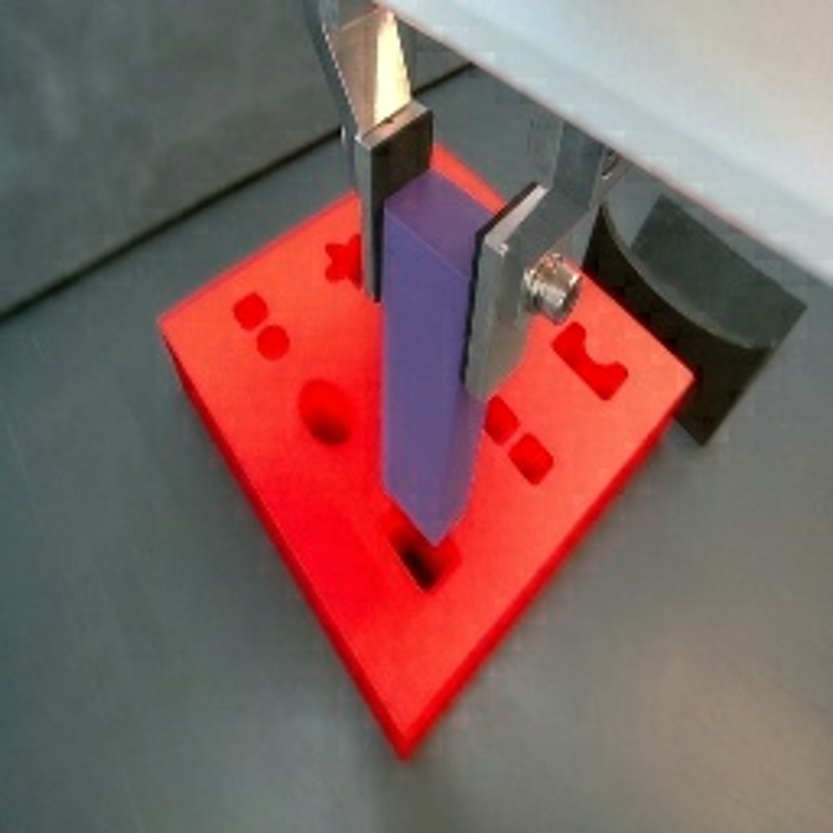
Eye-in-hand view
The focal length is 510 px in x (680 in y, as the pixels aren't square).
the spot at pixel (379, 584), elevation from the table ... 2in.
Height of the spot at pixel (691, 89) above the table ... 9in.
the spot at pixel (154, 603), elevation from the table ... 0in.
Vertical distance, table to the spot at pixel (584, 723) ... 0in.
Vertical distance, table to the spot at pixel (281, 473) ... 2in.
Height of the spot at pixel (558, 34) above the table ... 9in.
